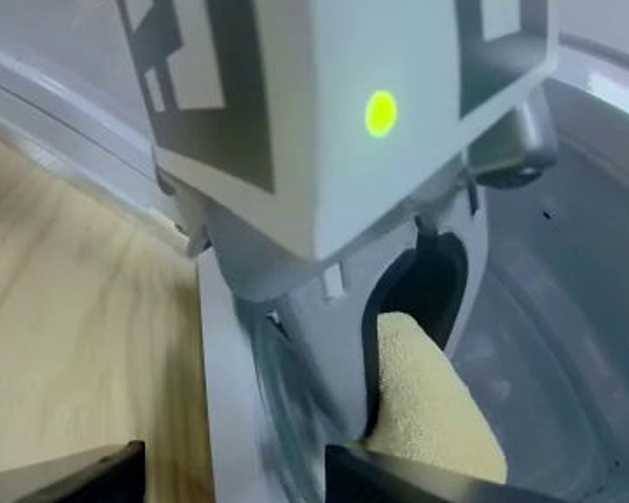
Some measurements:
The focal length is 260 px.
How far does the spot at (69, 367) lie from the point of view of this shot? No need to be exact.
Looks like 7 cm.
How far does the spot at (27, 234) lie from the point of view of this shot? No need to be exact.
Looks like 9 cm.
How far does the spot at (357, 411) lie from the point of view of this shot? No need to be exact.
Looks like 11 cm.
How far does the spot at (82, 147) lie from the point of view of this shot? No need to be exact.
Looks like 15 cm.
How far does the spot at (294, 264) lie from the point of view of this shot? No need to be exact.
Looks like 7 cm.
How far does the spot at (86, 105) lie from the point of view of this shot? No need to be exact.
Looks like 14 cm.
